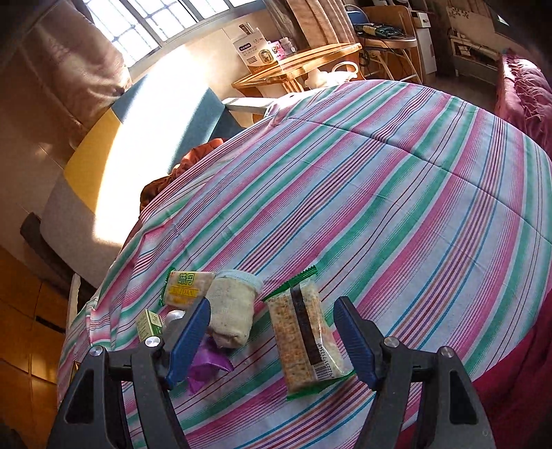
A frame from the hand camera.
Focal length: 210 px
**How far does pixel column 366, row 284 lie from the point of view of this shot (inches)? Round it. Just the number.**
7

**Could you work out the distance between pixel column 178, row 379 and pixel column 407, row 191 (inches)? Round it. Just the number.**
10

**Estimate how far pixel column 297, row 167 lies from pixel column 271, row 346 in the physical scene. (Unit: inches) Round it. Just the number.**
10

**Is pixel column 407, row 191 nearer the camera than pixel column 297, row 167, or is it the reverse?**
pixel column 407, row 191

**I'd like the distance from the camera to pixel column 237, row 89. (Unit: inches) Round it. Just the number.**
38

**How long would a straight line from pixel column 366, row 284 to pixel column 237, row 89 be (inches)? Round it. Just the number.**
49

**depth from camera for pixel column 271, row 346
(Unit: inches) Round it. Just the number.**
7

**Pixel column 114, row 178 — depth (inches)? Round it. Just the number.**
28

